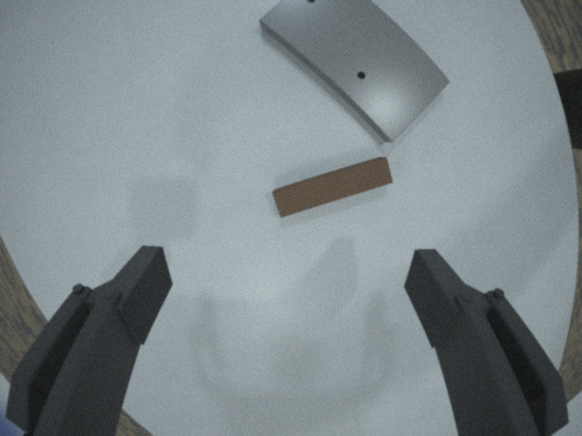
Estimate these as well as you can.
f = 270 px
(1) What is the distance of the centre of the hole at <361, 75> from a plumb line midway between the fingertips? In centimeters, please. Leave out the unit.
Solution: 10.0
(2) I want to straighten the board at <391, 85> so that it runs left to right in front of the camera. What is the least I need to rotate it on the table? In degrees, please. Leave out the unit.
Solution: 43
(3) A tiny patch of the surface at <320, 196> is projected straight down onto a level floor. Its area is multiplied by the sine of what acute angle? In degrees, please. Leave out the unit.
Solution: 90
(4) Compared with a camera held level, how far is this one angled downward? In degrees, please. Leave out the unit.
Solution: 75
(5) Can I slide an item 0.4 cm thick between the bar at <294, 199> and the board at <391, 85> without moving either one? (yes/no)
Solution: yes
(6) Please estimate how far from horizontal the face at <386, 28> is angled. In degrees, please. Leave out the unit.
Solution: 0
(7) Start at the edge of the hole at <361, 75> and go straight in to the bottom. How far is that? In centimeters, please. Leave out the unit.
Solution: 0.7
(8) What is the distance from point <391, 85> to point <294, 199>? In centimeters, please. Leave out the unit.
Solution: 8.7
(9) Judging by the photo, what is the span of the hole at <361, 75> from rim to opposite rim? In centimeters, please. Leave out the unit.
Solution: 0.5
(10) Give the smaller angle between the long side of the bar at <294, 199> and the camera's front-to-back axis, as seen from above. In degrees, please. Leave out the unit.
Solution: 70
